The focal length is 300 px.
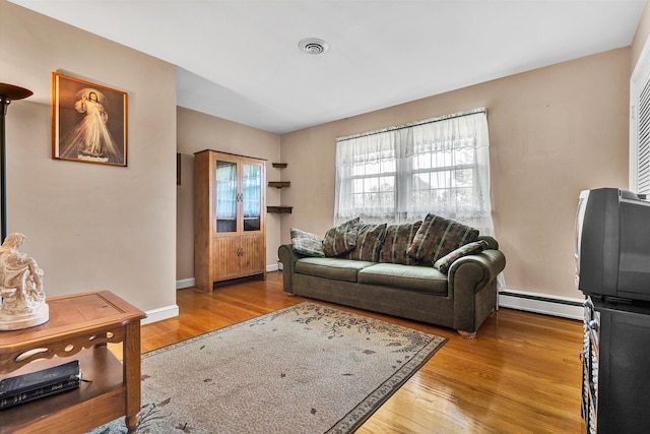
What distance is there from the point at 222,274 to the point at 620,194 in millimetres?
3969

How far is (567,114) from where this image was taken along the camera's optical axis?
2.87 metres

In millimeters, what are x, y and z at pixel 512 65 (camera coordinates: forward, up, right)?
(2947, 1506, 1864)

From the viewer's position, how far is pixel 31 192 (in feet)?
7.21

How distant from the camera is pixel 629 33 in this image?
7.92 ft

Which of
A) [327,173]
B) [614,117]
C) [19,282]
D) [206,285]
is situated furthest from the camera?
[327,173]

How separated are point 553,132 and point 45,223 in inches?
178

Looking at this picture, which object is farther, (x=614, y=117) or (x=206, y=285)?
(x=206, y=285)

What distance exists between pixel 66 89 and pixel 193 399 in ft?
8.23

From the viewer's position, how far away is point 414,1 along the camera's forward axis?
2.05 meters

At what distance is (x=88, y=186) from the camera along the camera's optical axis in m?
2.47

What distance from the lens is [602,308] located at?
105 cm

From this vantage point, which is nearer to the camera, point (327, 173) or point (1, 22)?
point (1, 22)

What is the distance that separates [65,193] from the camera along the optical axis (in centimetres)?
235

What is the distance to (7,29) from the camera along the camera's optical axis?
2100mm

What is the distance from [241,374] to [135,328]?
786 millimetres

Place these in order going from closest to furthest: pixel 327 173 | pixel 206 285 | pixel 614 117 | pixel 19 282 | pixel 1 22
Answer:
1. pixel 19 282
2. pixel 1 22
3. pixel 614 117
4. pixel 206 285
5. pixel 327 173

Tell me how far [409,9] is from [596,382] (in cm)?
238

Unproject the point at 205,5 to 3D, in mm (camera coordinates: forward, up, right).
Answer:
(2098, 1496, -845)

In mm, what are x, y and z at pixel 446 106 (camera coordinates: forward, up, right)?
(3600, 1345, 1475)

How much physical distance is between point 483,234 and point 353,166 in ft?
6.56

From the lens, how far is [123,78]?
2.65 meters
